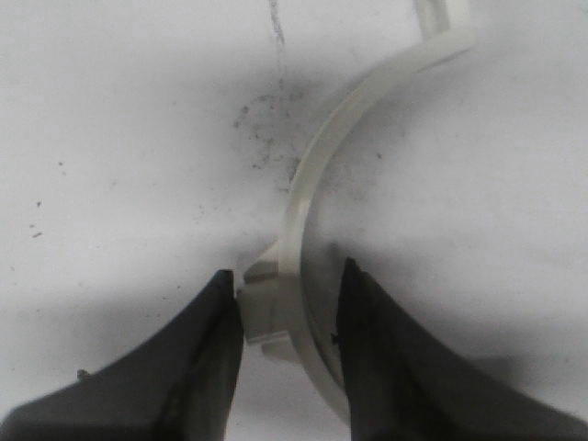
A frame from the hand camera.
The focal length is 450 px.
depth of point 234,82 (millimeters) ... 129
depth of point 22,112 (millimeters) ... 129
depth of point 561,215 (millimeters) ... 133
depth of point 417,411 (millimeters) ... 71
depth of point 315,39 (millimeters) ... 127
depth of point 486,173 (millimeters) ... 132
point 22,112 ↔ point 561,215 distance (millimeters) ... 158
